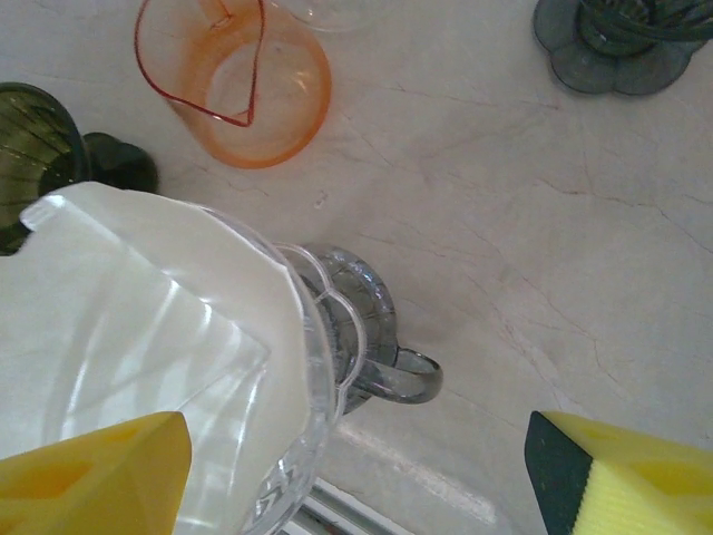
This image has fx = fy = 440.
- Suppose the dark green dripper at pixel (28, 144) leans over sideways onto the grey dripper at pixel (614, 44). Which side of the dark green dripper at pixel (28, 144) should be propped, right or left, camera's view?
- right
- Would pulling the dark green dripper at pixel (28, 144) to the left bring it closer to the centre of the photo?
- no
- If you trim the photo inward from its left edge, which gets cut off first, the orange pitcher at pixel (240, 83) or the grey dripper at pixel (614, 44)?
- the orange pitcher
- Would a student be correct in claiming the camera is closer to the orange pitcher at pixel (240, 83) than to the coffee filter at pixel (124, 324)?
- no
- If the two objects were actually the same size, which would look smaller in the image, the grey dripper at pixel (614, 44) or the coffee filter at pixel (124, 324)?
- the grey dripper
